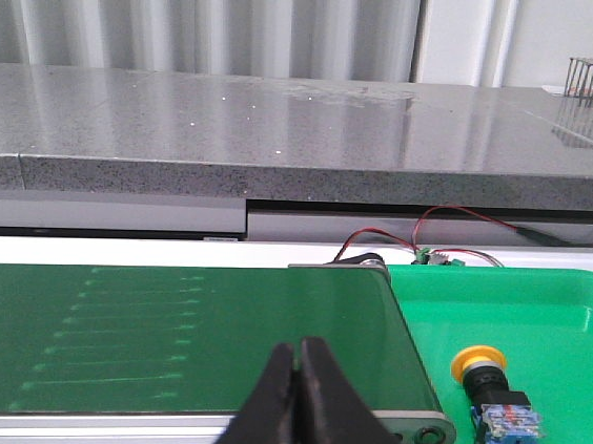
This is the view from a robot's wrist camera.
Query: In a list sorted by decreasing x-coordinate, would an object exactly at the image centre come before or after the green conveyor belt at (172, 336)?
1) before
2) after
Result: 1) before
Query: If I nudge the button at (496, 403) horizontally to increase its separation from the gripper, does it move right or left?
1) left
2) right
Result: 2) right
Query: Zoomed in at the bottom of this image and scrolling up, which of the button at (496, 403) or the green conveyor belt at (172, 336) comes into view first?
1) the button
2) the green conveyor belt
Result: 1) the button
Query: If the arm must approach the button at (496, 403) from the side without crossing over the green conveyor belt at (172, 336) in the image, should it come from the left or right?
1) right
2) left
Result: 1) right
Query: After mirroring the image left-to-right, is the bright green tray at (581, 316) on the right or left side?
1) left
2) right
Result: 1) left
